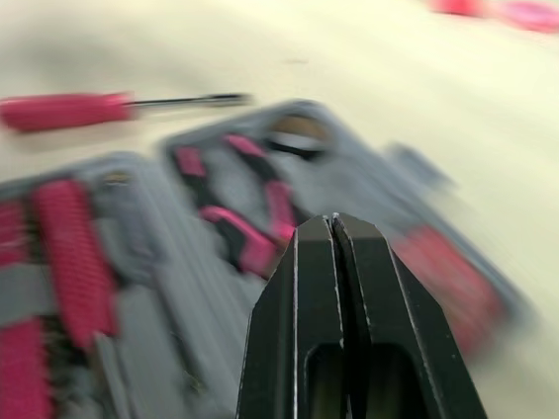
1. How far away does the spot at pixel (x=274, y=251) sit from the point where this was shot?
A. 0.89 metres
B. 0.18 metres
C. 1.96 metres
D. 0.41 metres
B. 0.18 metres
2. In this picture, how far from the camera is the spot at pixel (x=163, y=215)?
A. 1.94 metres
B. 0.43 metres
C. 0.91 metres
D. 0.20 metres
D. 0.20 metres
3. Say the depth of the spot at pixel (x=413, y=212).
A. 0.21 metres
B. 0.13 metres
A. 0.21 metres
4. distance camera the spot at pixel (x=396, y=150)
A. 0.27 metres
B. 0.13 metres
A. 0.27 metres
